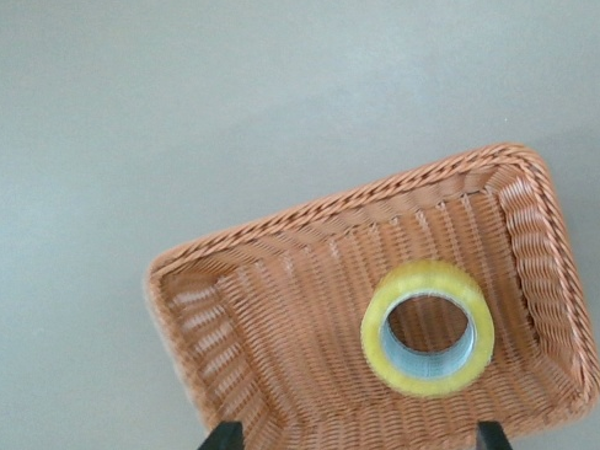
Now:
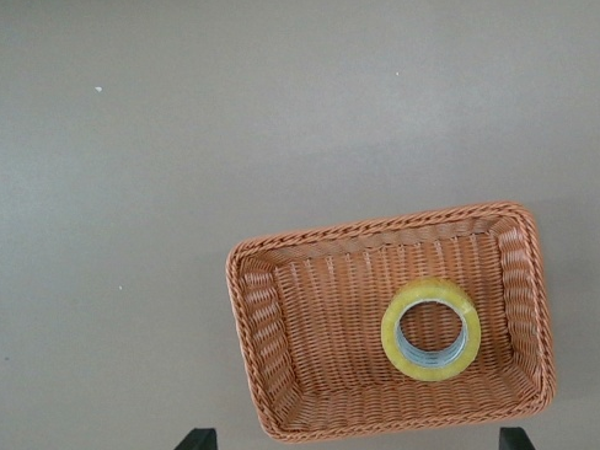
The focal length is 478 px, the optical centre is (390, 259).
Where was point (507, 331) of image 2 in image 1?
[528, 314]
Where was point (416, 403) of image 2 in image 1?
[425, 420]
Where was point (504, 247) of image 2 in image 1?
[509, 206]
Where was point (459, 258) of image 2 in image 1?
[451, 230]
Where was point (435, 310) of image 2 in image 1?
[431, 301]
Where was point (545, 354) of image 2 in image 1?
[582, 340]
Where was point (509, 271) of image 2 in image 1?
[520, 236]
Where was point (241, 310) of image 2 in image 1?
[181, 341]
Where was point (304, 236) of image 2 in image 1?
[238, 235]
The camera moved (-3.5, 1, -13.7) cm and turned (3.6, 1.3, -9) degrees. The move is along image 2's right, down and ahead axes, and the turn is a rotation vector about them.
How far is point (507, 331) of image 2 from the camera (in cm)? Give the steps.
Match in image 1: (528, 314)
Lens distortion: small
With the camera's turn undone = (528, 314) rotated by (-3.6, -1.3, 9) degrees = (505, 364)
Disparity in y = 364 - 331 = 33 px
Pixels from centre = 364 - 259 = 105 px
Depth = (focal length * move down - pixels from centre * move ahead) / disparity = (478 * 1 - 105 * (-13.7)) / 33 = (478 - (-1438.5)) / 33 = 1916.5 / 33 = 58.1 cm
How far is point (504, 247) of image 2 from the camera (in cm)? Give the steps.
Match in image 1: (509, 206)
Lens distortion: small
With the camera's turn undone = (509, 206) rotated by (-3.6, -1.3, 9) degrees = (502, 255)
Disparity in y = 255 - 247 = 8 px, too small to triangulate
Depth ≈ 55.7 cm
